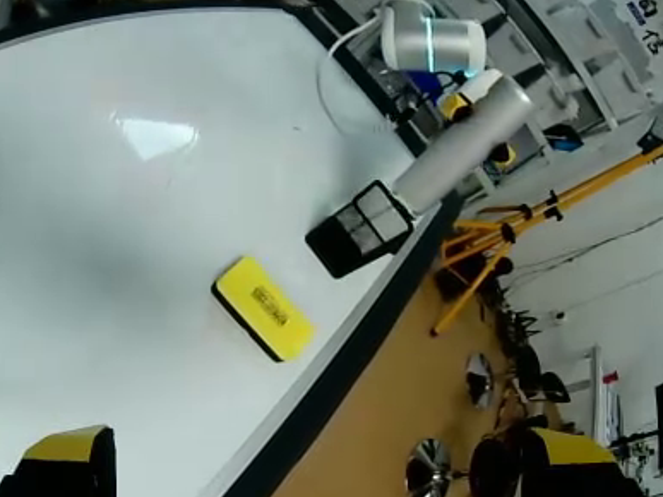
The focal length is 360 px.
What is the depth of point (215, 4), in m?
0.527
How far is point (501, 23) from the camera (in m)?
1.297
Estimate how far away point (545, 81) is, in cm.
135.9
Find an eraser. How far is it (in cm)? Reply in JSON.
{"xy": [261, 307], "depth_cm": 35.6}
